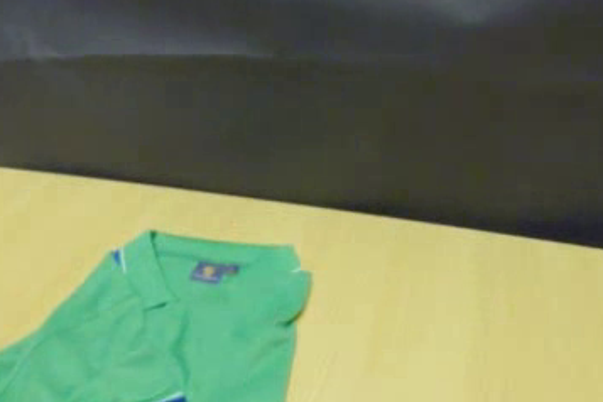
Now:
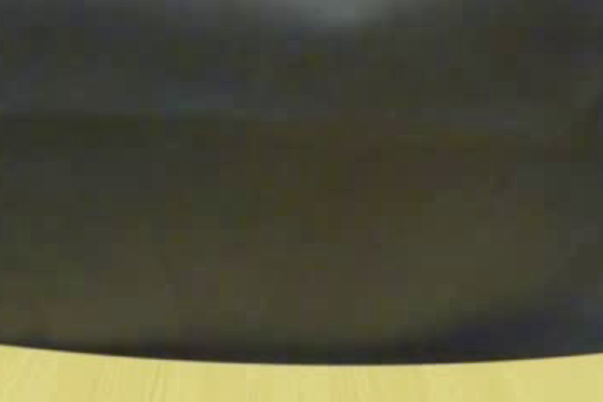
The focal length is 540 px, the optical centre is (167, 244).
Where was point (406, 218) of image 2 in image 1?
[521, 136]
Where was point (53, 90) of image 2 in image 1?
[323, 50]
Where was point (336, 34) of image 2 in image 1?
[474, 27]
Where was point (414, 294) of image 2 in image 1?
[531, 188]
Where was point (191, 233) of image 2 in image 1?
[398, 136]
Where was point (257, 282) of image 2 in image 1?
[435, 169]
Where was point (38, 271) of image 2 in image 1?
[306, 154]
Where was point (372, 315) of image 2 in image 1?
[505, 199]
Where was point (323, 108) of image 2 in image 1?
[469, 68]
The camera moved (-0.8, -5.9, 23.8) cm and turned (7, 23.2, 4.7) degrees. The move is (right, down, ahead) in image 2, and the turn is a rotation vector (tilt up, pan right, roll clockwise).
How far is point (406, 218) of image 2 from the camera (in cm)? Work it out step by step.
Match in image 1: (521, 136)
Lens distortion: too large to triangulate
Depth: about 29.3 cm
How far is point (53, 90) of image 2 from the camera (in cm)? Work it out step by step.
Match in image 1: (323, 50)
Lens distortion: too large to triangulate
Depth: about 26.9 cm
